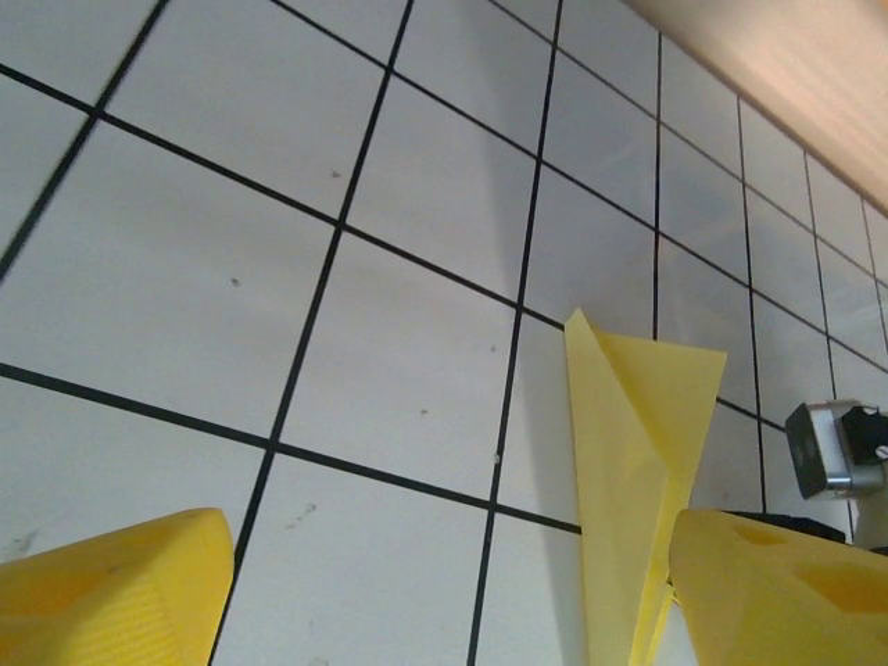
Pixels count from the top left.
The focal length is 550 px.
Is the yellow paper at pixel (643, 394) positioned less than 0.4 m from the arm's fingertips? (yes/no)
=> Yes.
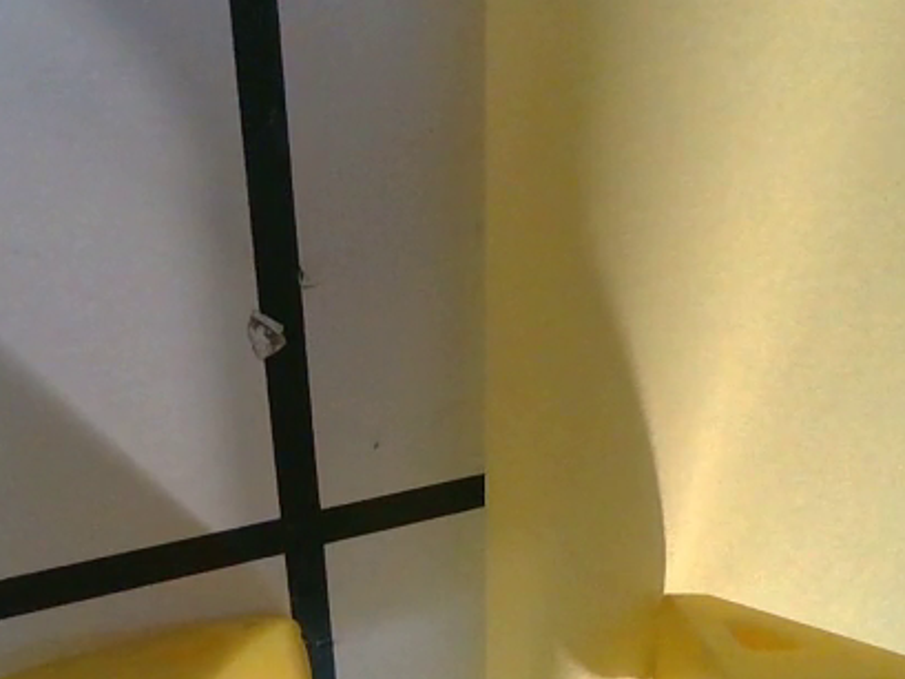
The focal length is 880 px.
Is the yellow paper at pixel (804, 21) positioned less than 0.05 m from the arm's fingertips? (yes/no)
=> No.
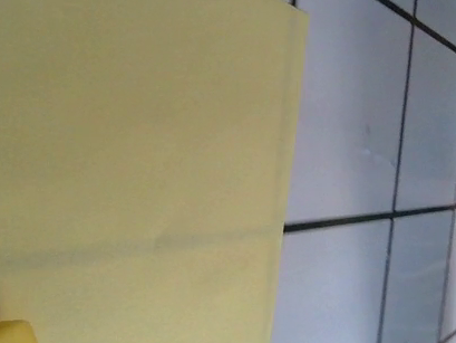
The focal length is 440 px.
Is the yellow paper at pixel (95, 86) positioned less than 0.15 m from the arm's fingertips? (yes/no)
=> Yes.
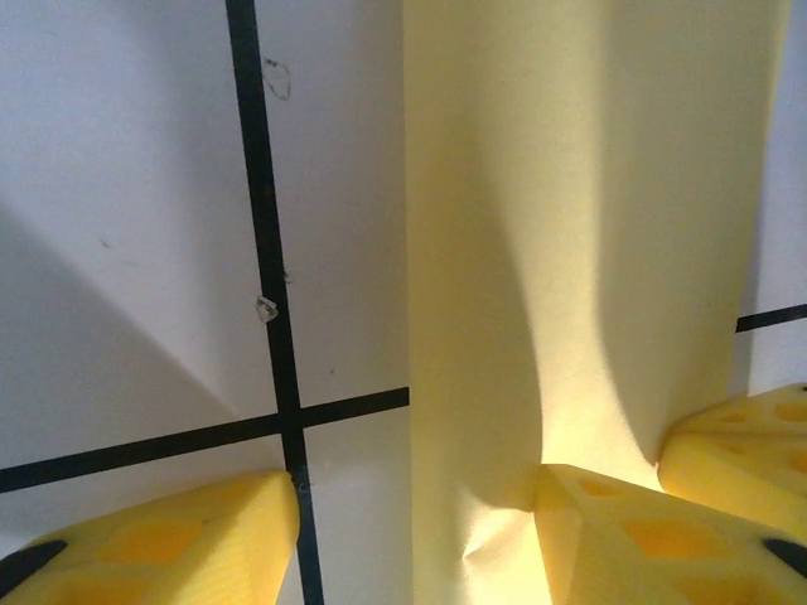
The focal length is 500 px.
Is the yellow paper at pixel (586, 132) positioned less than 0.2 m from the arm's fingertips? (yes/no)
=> Yes.
